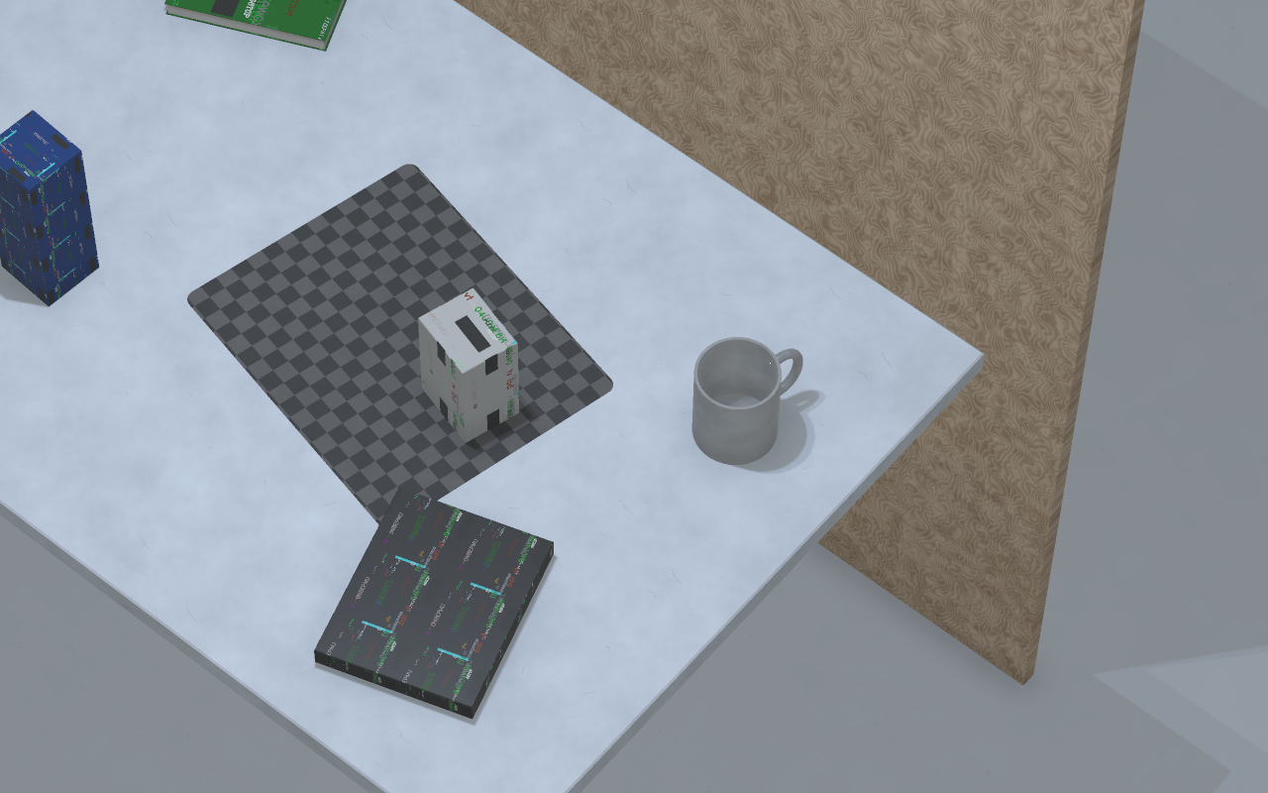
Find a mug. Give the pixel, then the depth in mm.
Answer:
[739,398], 4437 mm

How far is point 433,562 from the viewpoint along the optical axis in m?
4.308

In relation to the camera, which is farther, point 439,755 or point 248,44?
point 248,44

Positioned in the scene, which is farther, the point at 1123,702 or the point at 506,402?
the point at 1123,702

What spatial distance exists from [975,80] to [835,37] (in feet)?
0.608

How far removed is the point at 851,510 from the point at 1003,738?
1.037ft

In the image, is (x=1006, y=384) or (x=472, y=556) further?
(x=1006, y=384)

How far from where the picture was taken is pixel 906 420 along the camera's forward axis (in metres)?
4.430

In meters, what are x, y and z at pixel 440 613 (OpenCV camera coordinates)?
(-0.183, 0.204, 4.277)

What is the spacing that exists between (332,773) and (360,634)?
37.76 inches

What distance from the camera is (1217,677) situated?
207.76 inches

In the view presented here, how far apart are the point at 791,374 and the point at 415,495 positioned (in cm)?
38.5

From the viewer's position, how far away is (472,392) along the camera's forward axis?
4.345m

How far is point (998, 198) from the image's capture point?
4597 millimetres

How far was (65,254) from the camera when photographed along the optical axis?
175.43 inches

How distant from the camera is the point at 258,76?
4.655m

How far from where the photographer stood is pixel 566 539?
4.351 metres

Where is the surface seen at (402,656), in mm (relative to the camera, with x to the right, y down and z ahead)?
(-217, 244, 4251)
